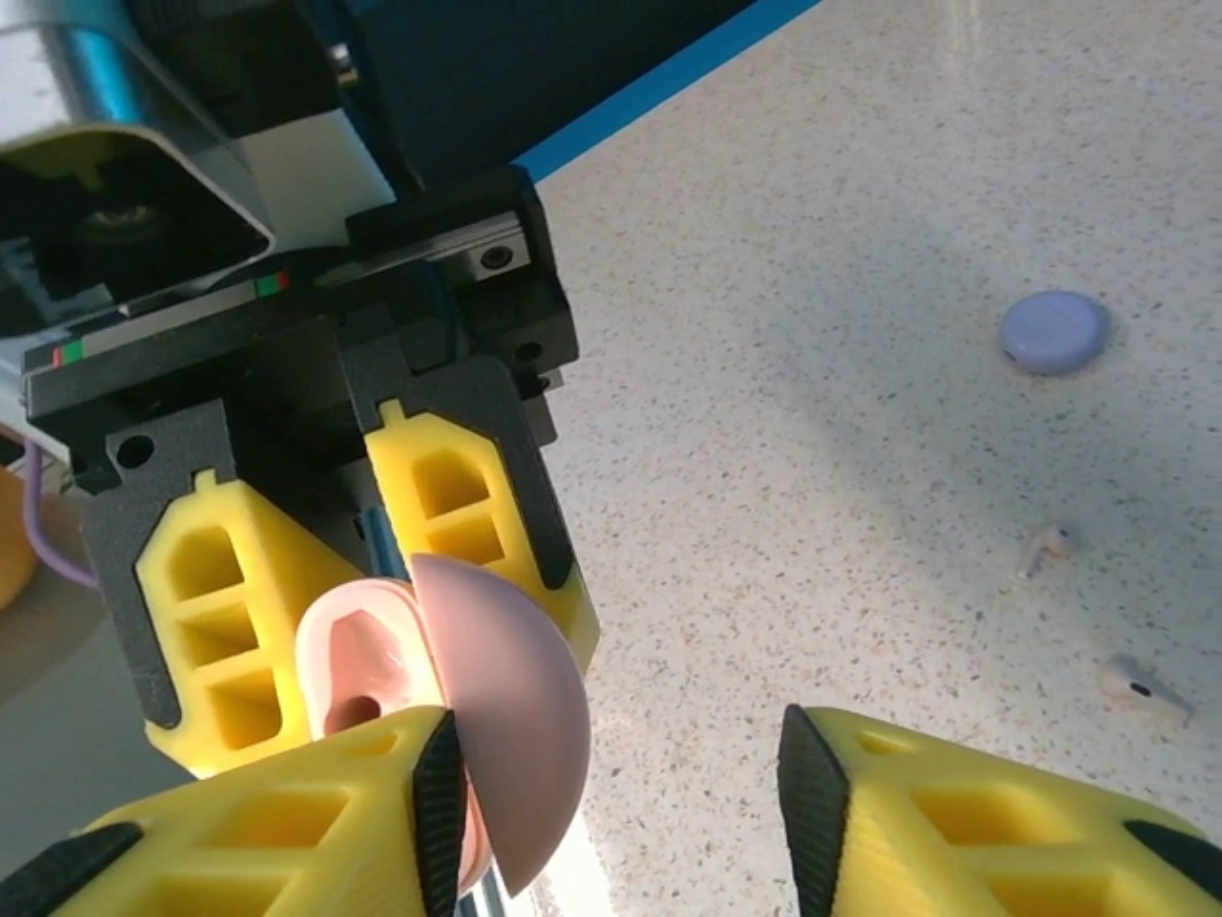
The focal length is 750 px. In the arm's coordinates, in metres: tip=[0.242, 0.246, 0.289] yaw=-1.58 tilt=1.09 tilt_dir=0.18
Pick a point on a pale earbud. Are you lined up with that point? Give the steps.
Pale earbud: pixel (1037, 547)
Going straight down, the gripper lands at: (859, 902)
Offset right in the image ≈ 0.109 m
Offset up in the image ≈ 0.141 m
Image right, in the arm's axes = (cos(yaw), sin(yaw)) = (cos(-1.58), sin(-1.58)) = (-0.009, -1.000)
Image up, in the arm's axes = (-sin(yaw), cos(yaw)) = (1.000, -0.009)
Move = offset right · image right + offset up · image up = 0.109 · (-0.009, -1.000) + 0.141 · (1.000, -0.009) = (0.140, -0.110) m
Goal = tip + move = (0.242, 0.246) + (0.140, -0.110) = (0.382, 0.136) m
Length of the move = √(0.140² + (-0.110)²) = 0.178 m
Lined up (within 0.02 m)? 0.178 ≥ 0.02, so no
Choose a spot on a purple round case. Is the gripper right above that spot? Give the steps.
Purple round case: pixel (1054, 331)
Going straight down, the gripper lands at: (859, 902)
Offset right in the image ≈ 0.150 m
Offset up in the image ≈ 0.253 m
Image right, in the arm's axes = (cos(yaw), sin(yaw)) = (cos(-1.58), sin(-1.58)) = (-0.009, -1.000)
Image up, in the arm's axes = (-sin(yaw), cos(yaw)) = (1.000, -0.009)
Move = offset right · image right + offset up · image up = 0.150 · (-0.009, -1.000) + 0.253 · (1.000, -0.009) = (0.252, -0.152) m
Goal = tip + move = (0.242, 0.246) + (0.252, -0.152) = (0.494, 0.094) m
Length of the move = √(0.252² + (-0.152)²) = 0.294 m
Lined up (within 0.02 m)? 0.294 ≥ 0.02, so no
